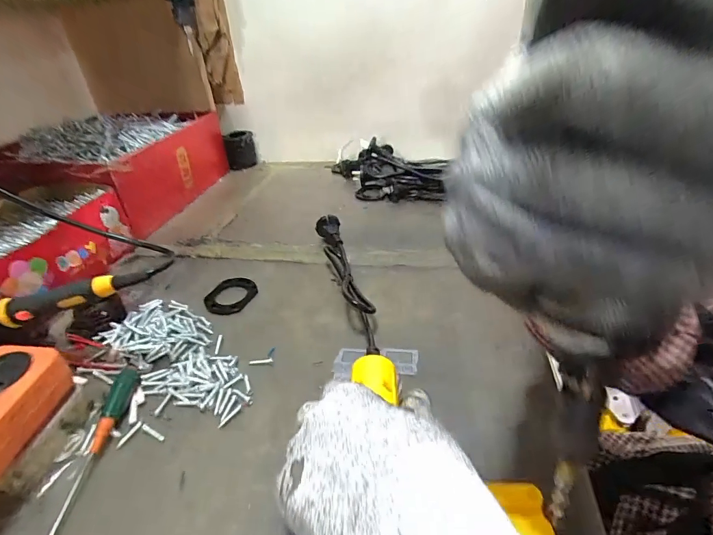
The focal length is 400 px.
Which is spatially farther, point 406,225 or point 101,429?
point 406,225

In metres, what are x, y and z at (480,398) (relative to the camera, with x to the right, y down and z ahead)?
(0.096, 0.102, 0.309)

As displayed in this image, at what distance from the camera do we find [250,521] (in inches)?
9.49

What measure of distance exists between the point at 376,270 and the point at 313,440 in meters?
0.281

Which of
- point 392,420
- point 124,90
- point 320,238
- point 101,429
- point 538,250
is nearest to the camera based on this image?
point 538,250

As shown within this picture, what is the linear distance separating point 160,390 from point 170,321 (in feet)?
0.292

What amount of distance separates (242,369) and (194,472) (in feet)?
0.312

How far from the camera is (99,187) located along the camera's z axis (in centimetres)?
51.1

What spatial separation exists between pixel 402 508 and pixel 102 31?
77.1 cm

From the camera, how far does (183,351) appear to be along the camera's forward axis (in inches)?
14.36

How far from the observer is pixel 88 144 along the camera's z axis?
0.584m

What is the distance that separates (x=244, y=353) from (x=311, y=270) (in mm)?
142

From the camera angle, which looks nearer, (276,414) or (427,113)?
(276,414)

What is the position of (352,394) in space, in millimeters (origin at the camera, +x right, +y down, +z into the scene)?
(-2, 69, 215)

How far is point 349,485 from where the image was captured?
178 mm

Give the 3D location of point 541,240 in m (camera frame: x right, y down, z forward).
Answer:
(0.052, -0.007, 0.115)

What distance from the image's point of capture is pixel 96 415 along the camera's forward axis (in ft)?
1.014

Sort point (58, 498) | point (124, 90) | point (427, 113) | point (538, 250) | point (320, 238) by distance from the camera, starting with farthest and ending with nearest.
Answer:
point (427, 113)
point (124, 90)
point (320, 238)
point (58, 498)
point (538, 250)

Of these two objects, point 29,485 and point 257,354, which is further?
point 257,354

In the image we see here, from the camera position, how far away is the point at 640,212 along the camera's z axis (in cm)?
10.0

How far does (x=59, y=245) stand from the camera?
42.4cm

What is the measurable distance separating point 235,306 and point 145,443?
0.162 metres

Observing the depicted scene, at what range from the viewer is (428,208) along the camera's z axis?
0.602 m
